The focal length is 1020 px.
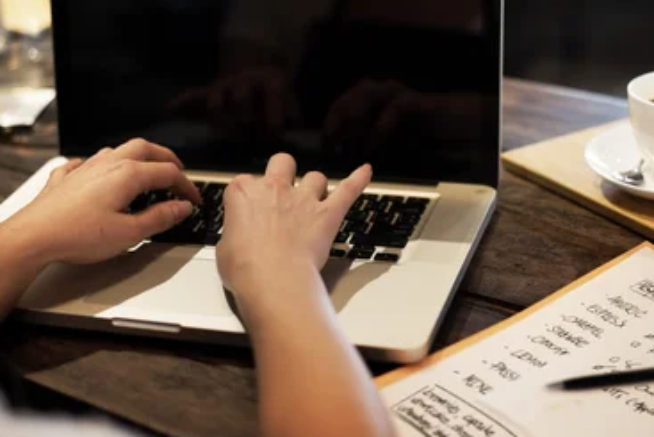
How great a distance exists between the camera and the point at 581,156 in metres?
1.13

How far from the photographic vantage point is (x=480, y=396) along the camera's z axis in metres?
0.77

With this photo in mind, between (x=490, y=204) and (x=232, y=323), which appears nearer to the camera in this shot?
(x=232, y=323)

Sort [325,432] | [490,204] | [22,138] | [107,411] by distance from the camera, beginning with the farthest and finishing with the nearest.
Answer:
[22,138]
[490,204]
[107,411]
[325,432]

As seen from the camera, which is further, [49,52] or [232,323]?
[49,52]

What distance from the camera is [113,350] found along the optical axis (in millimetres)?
865

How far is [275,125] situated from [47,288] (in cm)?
30

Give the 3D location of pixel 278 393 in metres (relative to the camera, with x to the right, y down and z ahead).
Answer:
(-0.03, 0.12, 0.70)

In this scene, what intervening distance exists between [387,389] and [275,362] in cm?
11

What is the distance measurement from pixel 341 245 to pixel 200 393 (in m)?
0.21

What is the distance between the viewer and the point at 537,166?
3.63ft

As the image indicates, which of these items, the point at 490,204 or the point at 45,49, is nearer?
the point at 490,204

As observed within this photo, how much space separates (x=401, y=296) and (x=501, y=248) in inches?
6.5

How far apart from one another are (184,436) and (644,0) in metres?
3.66

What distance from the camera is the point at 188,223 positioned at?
100cm

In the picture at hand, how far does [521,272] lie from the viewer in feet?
3.09

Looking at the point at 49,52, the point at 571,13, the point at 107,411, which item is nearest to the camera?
the point at 107,411

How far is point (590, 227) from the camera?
101 centimetres

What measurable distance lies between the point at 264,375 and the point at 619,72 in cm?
291

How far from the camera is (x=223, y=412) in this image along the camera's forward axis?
78 cm

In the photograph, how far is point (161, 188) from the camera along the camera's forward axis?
3.25 feet

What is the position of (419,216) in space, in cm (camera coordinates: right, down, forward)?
(9, 0, 98)

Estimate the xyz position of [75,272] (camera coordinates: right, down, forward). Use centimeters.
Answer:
(-23, 5, 94)
